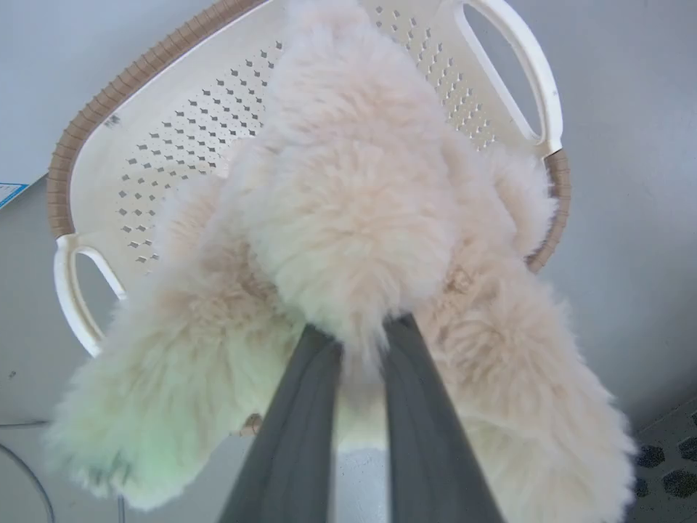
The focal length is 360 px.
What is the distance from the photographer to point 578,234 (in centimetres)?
34.1

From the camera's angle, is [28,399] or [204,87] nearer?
[204,87]

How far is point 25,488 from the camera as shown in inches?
17.64

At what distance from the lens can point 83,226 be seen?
0.781 feet

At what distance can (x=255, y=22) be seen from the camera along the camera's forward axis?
22.8 cm

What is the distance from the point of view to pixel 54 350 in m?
0.426

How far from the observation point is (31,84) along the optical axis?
10.39 inches

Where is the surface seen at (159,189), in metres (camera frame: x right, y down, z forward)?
(-0.163, -0.062, 0.311)

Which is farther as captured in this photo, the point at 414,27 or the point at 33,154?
the point at 33,154

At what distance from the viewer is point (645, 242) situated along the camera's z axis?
33.2 cm

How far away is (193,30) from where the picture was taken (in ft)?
0.720

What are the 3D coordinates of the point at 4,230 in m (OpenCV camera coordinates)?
(-0.398, -0.036, 0.416)

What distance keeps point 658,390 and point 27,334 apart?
0.709 meters

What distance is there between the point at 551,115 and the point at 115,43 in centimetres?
31.5

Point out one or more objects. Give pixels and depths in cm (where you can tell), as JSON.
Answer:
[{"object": "plush toy", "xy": [351, 219]}, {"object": "basket", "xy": [148, 138], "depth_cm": 27.2}]

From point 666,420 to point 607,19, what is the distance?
411 mm

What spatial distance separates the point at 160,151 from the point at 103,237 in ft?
0.281

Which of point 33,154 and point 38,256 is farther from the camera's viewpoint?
point 38,256
